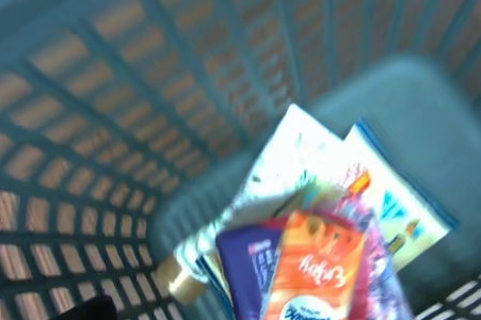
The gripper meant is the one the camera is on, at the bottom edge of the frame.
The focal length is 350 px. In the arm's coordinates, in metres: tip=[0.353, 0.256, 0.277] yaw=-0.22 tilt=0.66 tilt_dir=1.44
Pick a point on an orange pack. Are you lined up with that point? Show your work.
Orange pack: pixel (317, 271)
Where the gripper would land if it went straight down: (304, 286)
Offset right in the image ≈ 0.008 m
Offset up in the image ≈ 0.009 m
Image right, in the arm's axes = (cos(yaw), sin(yaw)) = (cos(-0.22), sin(-0.22)) = (0.976, -0.218)
Image up, in the arm's axes = (-sin(yaw), cos(yaw)) = (0.218, 0.976)
Move = offset right × image right + offset up × image up = 0.008 × (0.976, -0.218) + 0.009 × (0.218, 0.976) = (0.010, 0.007) m
Goal = tip + move = (0.353, 0.256) + (0.010, 0.007) = (0.363, 0.263) m
Length of the move = √(0.010² + 0.007²) = 0.012 m
Lined up (within 0.02 m)? 0.012 < 0.02, so yes
